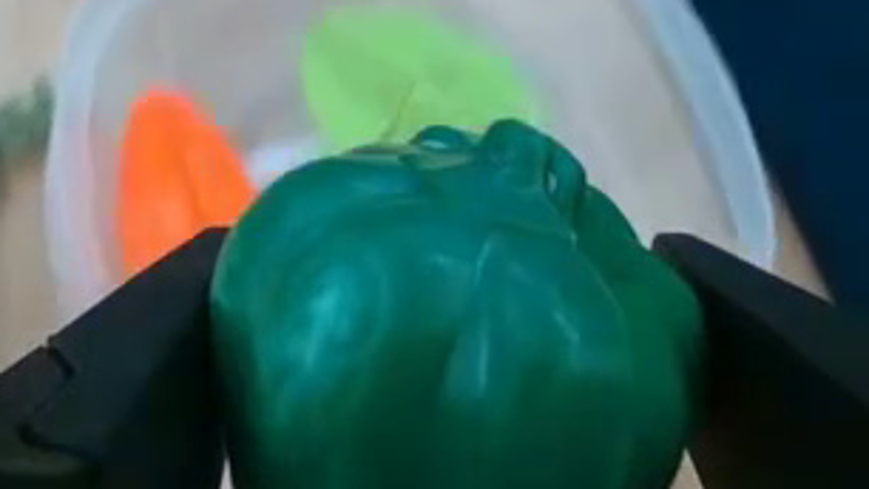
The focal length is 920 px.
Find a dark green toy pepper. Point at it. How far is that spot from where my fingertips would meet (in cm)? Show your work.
Where the fingertips would meet: at (467, 283), depth ~ 11.0 cm
Dark green toy pepper: at (461, 328), depth ~ 7.0 cm
Ahead = object depth - fingertip depth = 7.0 - 11.0 = -4.0 cm
Right of the fingertips ~ -0.4 cm
Down from the fingertips ~ -0.3 cm
Total distance = sqrt(ahead**2 + right**2 + down**2) = sqrt((-4.0)**2 + (-0.4)**2 + (-0.3)**2) = 4.0 cm
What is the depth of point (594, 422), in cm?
7.0
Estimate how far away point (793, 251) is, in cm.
25.4
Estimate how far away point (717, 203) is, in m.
0.25
